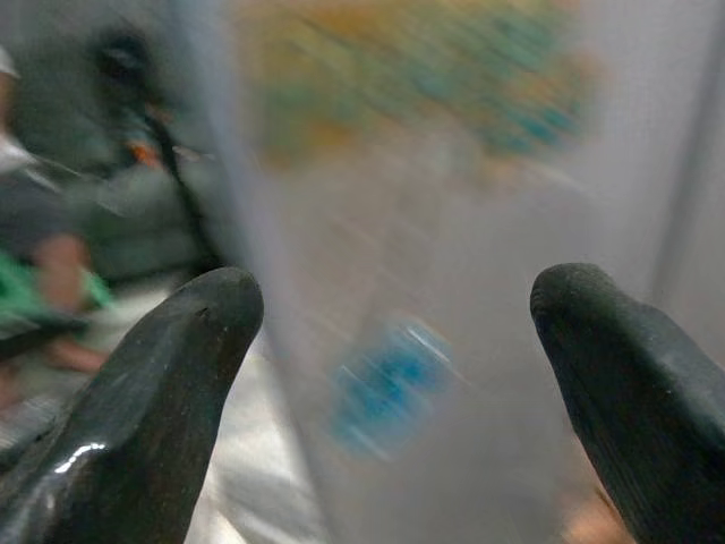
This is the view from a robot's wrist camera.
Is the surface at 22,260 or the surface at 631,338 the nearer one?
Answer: the surface at 631,338
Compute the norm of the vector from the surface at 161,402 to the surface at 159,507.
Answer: 1.6 centimetres
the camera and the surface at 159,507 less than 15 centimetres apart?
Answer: yes
